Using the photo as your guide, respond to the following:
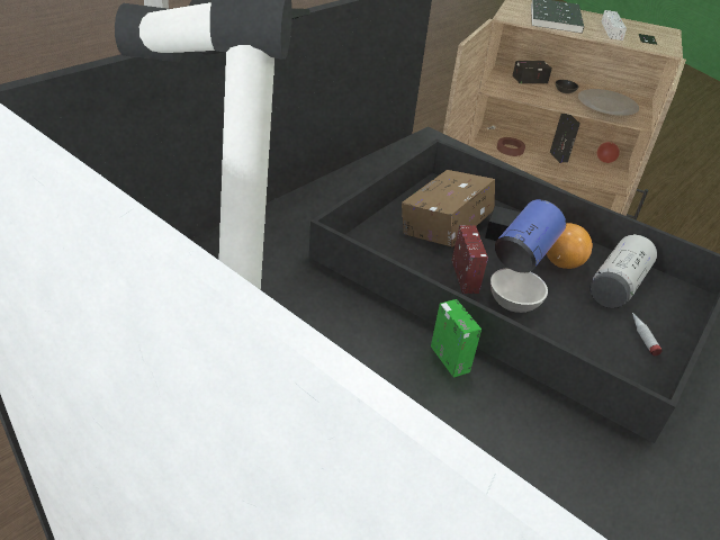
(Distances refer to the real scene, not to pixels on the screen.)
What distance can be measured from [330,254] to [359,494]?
0.729 meters

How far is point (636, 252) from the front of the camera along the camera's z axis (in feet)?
3.671

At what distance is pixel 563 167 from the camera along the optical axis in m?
2.573

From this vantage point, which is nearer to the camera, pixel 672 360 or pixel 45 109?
pixel 45 109

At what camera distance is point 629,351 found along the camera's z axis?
1.027 metres

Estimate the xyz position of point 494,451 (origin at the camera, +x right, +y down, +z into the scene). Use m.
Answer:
(0.173, 0.234, 0.864)

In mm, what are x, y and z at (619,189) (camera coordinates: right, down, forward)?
(961, -298, 2476)

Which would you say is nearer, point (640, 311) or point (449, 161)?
point (640, 311)

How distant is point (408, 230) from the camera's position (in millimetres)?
1205

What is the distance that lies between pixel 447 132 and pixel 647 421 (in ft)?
4.874

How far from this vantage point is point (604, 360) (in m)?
1.007

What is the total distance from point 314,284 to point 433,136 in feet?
1.969

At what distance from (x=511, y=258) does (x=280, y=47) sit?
56.3cm

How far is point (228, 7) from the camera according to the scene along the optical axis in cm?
64.6

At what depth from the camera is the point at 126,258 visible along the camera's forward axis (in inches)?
19.08

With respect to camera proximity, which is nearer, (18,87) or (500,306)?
(18,87)

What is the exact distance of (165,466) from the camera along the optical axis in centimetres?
63.1
